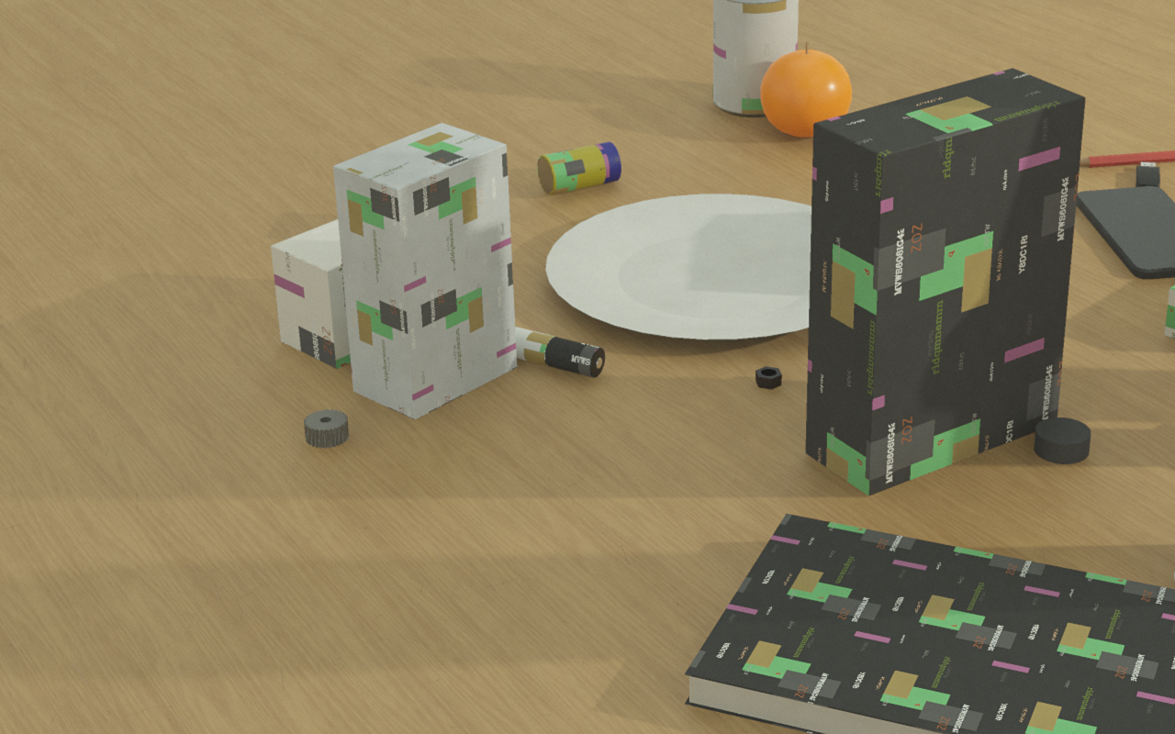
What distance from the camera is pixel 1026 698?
1.085 m

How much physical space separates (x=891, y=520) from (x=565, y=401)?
25.4cm

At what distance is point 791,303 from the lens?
5.016 feet

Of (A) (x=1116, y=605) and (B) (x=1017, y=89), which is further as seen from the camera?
(B) (x=1017, y=89)

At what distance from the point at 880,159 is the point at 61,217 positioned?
0.783 meters

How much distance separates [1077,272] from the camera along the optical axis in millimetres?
1570

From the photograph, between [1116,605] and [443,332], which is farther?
[443,332]

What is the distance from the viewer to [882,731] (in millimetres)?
1080

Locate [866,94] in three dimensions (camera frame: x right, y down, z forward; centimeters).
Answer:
(25.1, -24.6, 190.7)

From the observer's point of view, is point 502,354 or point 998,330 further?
point 502,354

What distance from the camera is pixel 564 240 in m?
1.610

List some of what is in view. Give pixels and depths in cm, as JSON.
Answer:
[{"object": "phone", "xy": [1135, 227], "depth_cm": 161.9}, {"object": "box", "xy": [427, 268], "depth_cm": 136.4}]

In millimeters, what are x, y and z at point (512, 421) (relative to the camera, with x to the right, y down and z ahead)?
(-49, 36, 1395)

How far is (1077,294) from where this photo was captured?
153.8 cm

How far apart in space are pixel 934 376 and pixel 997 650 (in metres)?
0.221

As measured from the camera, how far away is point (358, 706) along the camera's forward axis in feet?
3.701

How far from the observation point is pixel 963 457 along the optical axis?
4.377ft

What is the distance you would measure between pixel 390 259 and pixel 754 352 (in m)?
0.276
